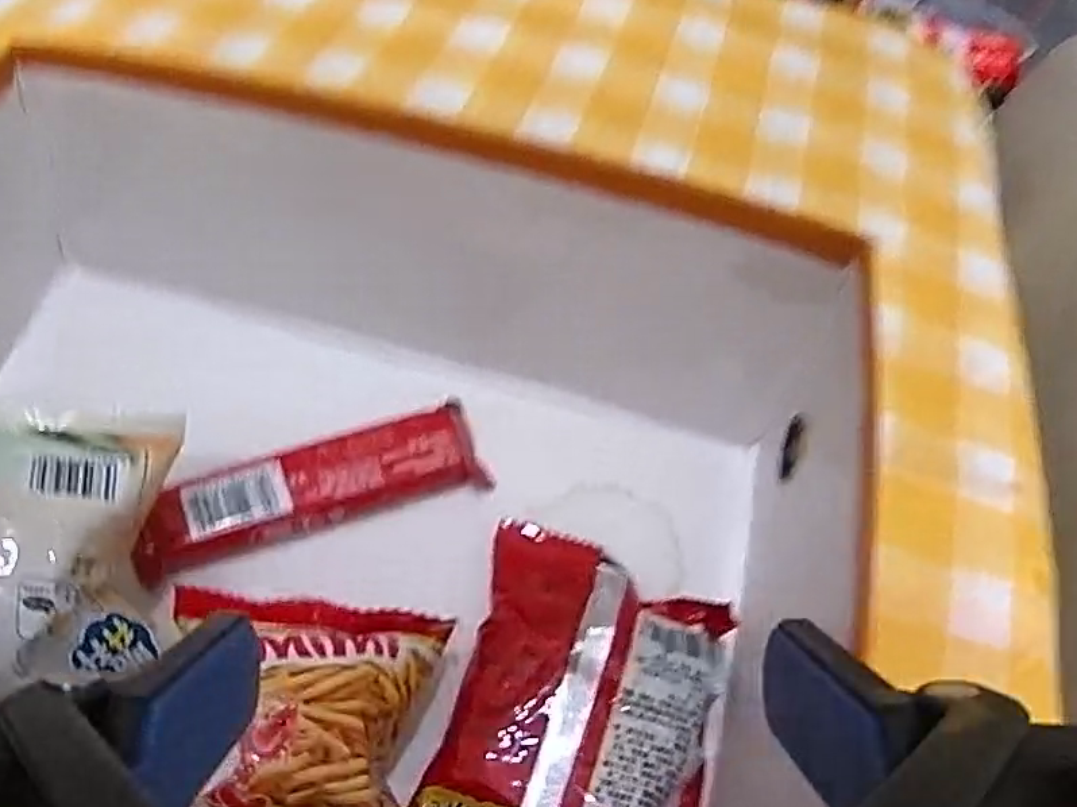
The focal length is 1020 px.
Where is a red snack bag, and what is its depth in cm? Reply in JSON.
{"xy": [564, 767], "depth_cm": 26.2}
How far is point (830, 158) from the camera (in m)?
0.481
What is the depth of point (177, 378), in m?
0.355
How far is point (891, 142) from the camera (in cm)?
49.8
